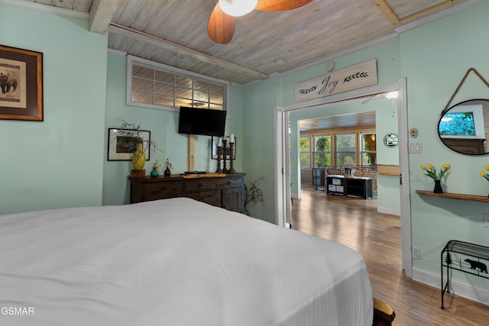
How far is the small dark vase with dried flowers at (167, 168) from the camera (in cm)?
310.2
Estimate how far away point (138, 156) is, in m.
2.797
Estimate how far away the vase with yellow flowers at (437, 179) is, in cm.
204.1
